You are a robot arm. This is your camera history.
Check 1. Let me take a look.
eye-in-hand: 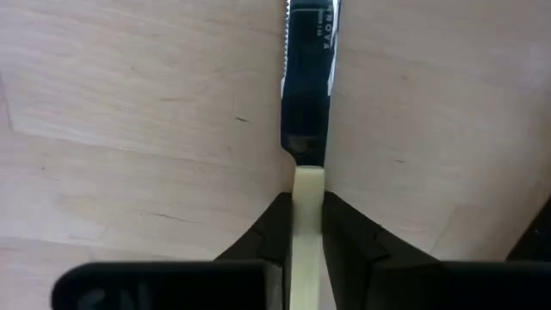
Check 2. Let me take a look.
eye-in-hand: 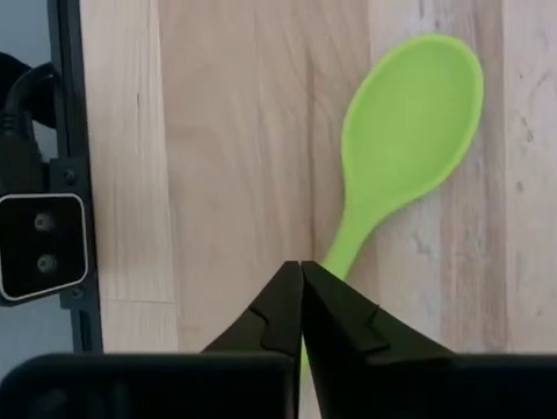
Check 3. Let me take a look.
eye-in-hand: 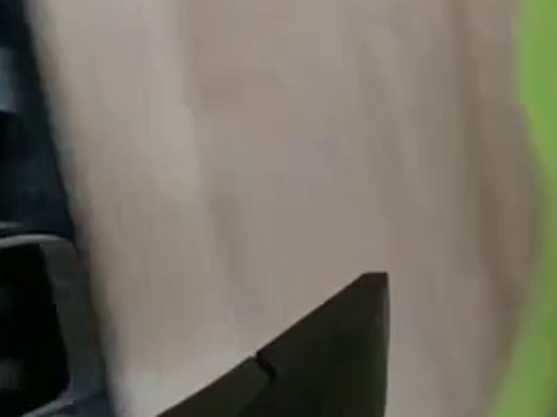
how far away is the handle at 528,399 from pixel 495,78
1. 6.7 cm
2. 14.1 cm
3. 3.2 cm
1
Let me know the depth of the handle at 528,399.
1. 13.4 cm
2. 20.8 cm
1
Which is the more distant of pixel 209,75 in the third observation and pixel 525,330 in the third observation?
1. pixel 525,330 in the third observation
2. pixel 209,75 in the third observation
2
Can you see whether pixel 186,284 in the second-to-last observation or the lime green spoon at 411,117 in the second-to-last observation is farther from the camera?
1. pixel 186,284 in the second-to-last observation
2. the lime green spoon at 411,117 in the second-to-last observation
1
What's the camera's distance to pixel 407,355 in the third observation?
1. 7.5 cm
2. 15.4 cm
2
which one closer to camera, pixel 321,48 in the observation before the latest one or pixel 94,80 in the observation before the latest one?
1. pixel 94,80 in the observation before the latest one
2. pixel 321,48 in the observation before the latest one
2
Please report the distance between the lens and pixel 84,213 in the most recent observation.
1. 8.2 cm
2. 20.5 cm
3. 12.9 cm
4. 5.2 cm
2
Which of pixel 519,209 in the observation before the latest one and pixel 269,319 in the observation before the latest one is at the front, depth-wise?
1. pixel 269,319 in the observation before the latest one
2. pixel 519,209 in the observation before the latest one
1
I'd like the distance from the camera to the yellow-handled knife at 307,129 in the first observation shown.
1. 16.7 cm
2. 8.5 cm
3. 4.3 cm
2
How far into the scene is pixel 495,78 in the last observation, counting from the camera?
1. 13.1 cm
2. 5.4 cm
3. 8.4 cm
1
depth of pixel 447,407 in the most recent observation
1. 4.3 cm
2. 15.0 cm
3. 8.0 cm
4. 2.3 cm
2
